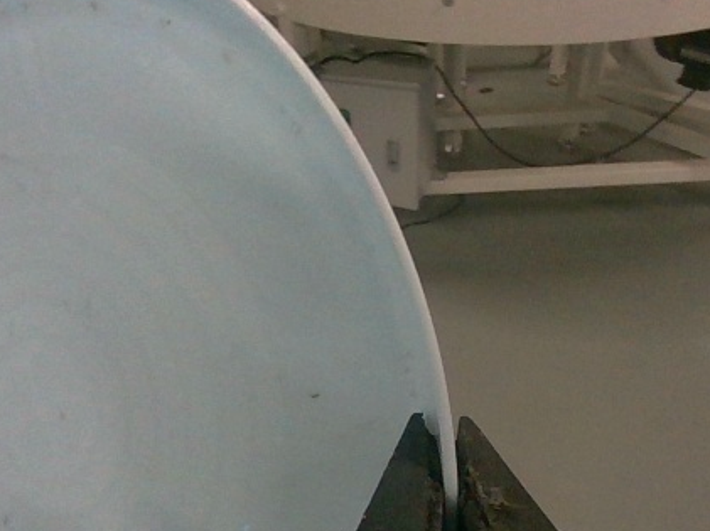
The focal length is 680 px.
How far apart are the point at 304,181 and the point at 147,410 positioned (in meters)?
0.057

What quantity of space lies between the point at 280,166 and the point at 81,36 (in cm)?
5.0

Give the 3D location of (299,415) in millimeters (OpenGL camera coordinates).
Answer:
(-9, -24, -108)

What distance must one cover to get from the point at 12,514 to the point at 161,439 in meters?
0.044

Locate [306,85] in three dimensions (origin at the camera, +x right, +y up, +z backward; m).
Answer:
(-0.007, 0.025, -0.095)

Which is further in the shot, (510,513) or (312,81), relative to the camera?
(312,81)

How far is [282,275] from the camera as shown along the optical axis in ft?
0.357

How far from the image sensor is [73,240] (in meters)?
0.132

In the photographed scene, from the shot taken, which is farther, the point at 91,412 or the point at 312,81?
the point at 91,412

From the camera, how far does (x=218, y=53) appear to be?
0.106 metres

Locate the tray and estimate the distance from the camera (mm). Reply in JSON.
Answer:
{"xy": [98, 305], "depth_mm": 131}

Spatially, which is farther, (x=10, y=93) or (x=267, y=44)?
(x=10, y=93)

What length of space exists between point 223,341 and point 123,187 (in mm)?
35

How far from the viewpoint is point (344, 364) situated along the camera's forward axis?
104 millimetres

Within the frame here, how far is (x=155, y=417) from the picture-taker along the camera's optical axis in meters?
0.127

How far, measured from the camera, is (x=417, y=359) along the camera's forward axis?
0.307ft

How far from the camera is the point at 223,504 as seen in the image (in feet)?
0.402

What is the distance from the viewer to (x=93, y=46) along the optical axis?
123 mm
